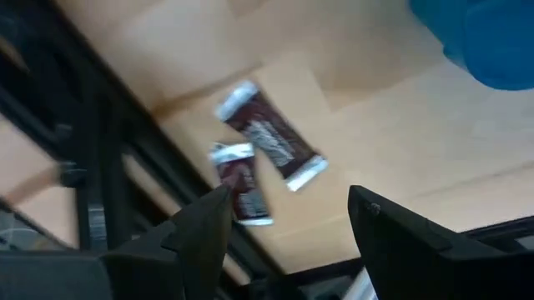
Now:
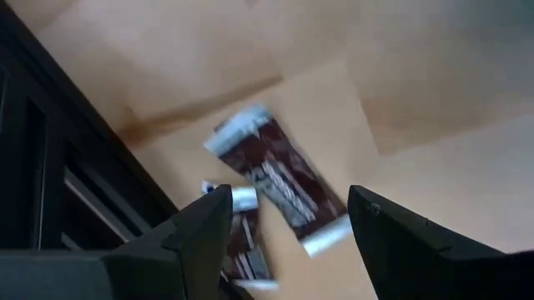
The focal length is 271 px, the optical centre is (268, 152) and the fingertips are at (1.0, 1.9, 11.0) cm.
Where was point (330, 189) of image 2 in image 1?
[302, 139]
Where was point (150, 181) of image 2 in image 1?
[174, 144]
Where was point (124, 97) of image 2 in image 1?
[157, 86]
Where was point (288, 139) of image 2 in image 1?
[271, 105]
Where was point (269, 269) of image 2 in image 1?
[265, 206]
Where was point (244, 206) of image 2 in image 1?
[243, 155]
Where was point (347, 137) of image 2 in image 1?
[309, 101]
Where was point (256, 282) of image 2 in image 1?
[256, 220]
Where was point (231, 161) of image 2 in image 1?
[233, 123]
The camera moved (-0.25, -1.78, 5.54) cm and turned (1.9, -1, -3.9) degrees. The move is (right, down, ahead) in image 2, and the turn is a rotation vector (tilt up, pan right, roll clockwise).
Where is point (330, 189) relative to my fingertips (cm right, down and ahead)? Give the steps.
Match in image 1: (302, 139)
Lens distortion: small
Without the rotation = (302, 139) rotated by (-1.9, 1, 3.9) degrees = (307, 150)
Disparity in y = 150 - 189 = -39 px
Pixels from centre = 150 - 152 = -2 px
Depth = (focal length * move down - pixels from centre * move ahead) / disparity = (271 * (-1.78) - (-2) * 5.54) / (-39) = (-482.38 - (-11.08)) / (-39) = -471.3 / (-39) = 12.1 cm
Right of the camera = (x - centre x) * depth / focal length = (330 - 268) * 12.1 / 271 = 2.8 cm
Down from the camera = (y - centre y) * depth / focal length = (189 - 152) * 12.1 / 271 = 1.7 cm
From the fingertips = (right, down, depth) - fingertips = (2.8, 1.7, 12.1) - (1.0, 1.9, 11.0) = (1.8, -0.2, 1.1) cm
Would the fingertips close on that exact spot? maybe
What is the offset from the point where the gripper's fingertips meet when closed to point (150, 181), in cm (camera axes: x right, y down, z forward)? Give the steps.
Match in image 1: (174, 144)
Lens distortion: small
Without the rotation = (174, 144) rotated by (-1.9, 1, 3.9) degrees = (180, 147)
Disparity in y = 147 - 181 = -34 px
Pixels from centre = 147 - 152 = -5 px
Depth = (focal length * move down - pixels from centre * move ahead) / disparity = (271 * (-1.78) - (-5) * 5.54) / (-34) = (-482.38 - (-27.7)) / (-34) = -454.68 / (-34) = 13.4 cm
Right of the camera = (x - centre x) * depth / focal length = (150 - 268) * 13.4 / 271 = -5.8 cm
Down from the camera = (y - centre y) * depth / focal length = (181 - 152) * 13.4 / 271 = 1.4 cm
From the fingertips = (right, down, depth) - fingertips = (-5.8, 1.4, 13.4) - (1.0, 1.9, 11.0) = (-6.8, -0.5, 2.4) cm
Would the fingertips close on that exact spot? no
